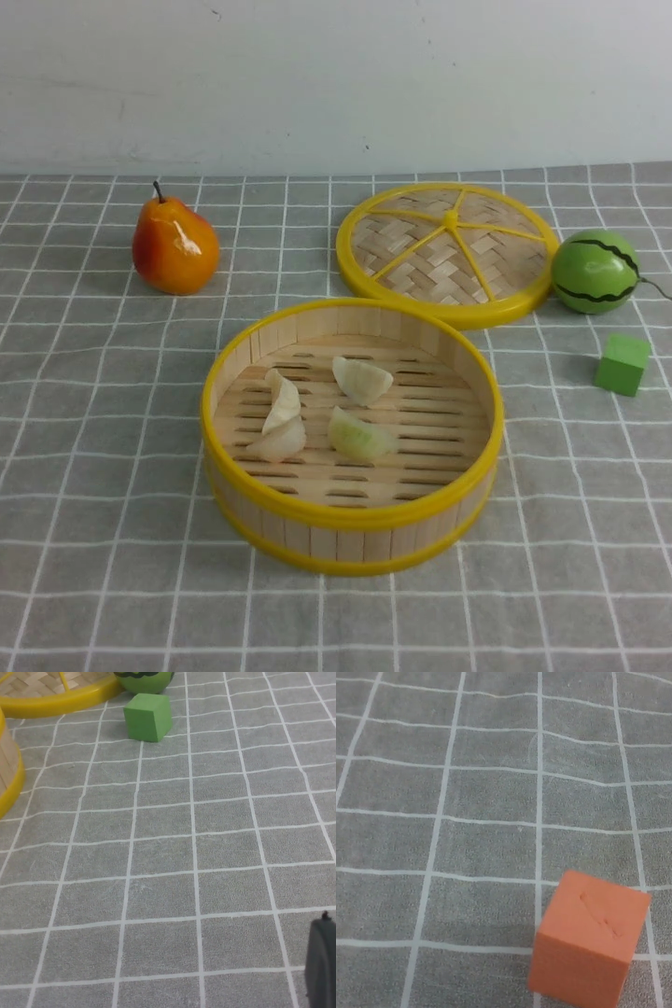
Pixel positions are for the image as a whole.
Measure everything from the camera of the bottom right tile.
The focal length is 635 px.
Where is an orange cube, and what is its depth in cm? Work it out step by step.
Pixel: (589, 943)
Edges: (567, 1002), (605, 880)
Apparent span = sqrt((605 - 567)^2 + (1002 - 880)^2) = 128 px
True span ≈ 4.9 cm
Depth = focal length * true span / apparent span = 635 * 4.9 / 128 = 24.3 cm
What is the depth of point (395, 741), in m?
0.342
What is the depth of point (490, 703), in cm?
38.1
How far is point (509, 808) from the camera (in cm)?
31.8
